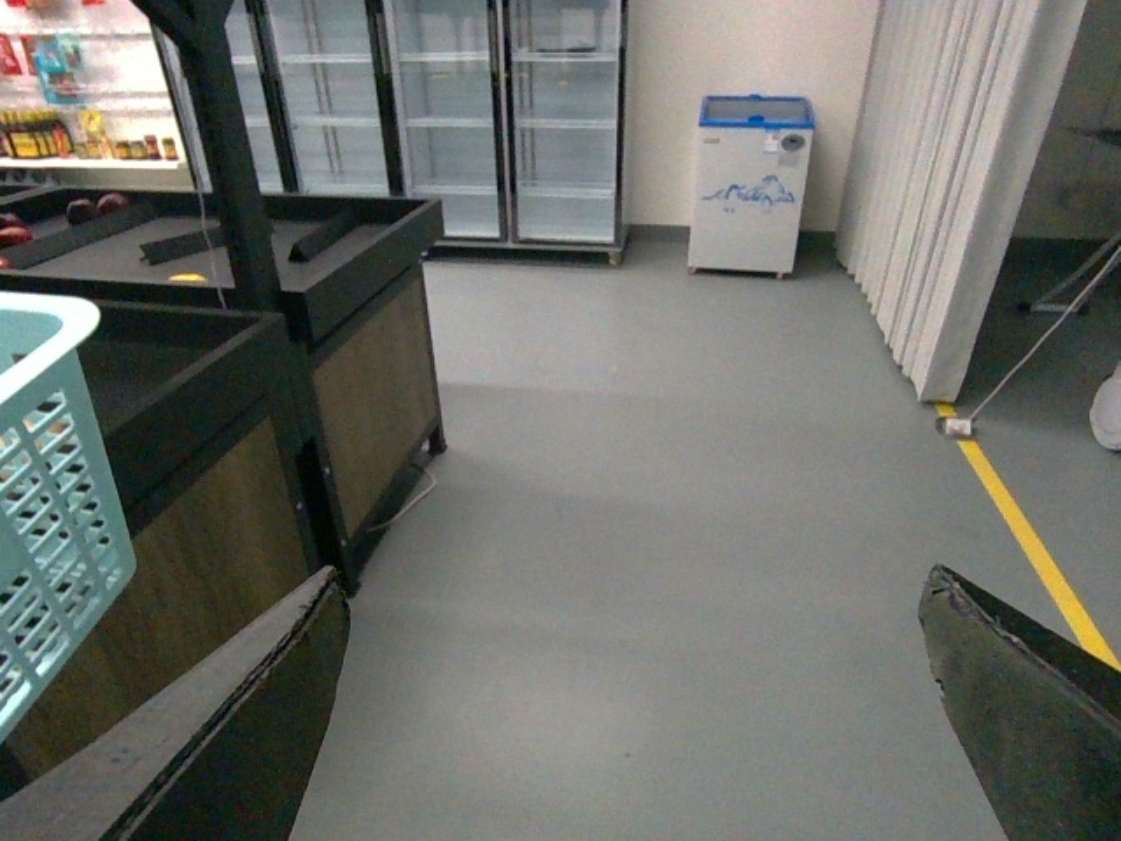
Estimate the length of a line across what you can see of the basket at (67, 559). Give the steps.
True size ≈ 19.3 cm
Edge pixels: (67, 298), (67, 657)
Size in the image = 657 − 298 = 359 px
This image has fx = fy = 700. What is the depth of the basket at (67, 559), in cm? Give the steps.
Distance from the camera = focal length × true size / size in the image = 700 × 19.3 / 359 = 37.6 cm
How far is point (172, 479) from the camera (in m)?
0.810
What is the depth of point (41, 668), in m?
0.348
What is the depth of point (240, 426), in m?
0.904
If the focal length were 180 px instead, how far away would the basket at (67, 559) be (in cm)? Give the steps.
Distance from the camera = focal length × true size / size in the image = 180 × 19.3 / 359 = 9.7 cm
